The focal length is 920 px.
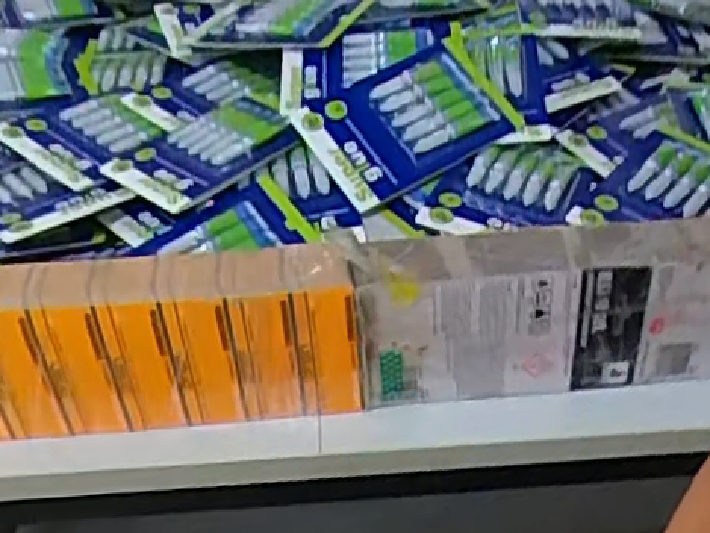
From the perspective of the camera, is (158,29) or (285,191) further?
(158,29)

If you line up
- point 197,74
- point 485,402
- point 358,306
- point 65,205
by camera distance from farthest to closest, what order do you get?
point 197,74, point 65,205, point 485,402, point 358,306

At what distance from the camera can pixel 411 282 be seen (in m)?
0.572

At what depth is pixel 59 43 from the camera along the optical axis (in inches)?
39.64

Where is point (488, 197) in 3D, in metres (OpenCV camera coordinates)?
(0.107, -0.055, 0.736)

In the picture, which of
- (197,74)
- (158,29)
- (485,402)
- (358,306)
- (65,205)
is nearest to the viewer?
(358,306)

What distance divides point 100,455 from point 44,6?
69.2 cm

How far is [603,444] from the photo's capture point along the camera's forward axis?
1.993ft

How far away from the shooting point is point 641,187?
29.31 inches

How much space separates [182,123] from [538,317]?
40.1 centimetres

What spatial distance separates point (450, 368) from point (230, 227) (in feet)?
0.706

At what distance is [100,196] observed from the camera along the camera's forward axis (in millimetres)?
767

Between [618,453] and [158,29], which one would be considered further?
[158,29]

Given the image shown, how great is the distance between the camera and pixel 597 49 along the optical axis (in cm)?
89.6

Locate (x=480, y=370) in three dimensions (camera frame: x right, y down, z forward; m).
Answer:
(0.084, 0.069, 0.612)

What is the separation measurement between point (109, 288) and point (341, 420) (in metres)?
0.177

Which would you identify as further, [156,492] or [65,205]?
[65,205]

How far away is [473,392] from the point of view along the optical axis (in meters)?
0.622

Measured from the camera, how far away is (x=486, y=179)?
74.3 cm

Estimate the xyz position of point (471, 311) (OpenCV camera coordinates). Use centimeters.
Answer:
(7.4, 2.8, 58.1)

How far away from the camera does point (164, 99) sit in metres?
0.874

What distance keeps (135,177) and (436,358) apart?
31.6cm

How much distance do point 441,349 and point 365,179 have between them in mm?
202
